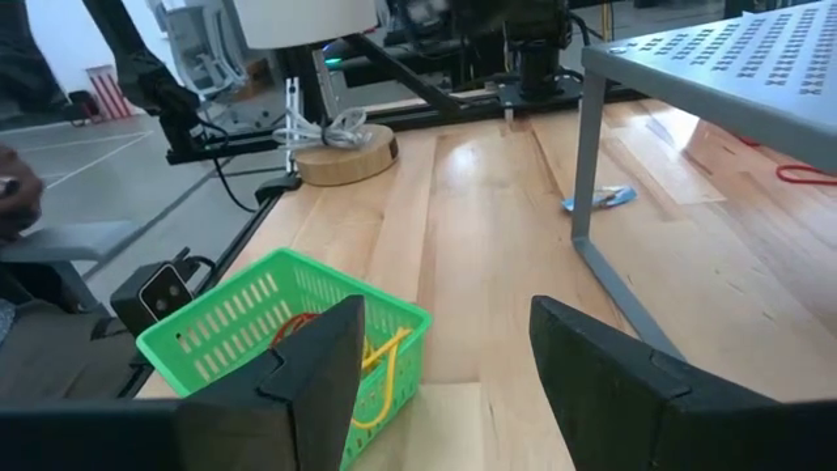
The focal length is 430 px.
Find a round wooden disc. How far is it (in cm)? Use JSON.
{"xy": [330, 165], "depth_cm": 53.0}
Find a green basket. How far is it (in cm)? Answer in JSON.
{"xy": [213, 335], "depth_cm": 28.2}
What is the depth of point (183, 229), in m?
2.390
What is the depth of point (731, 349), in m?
0.247
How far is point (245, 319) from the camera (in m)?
0.301
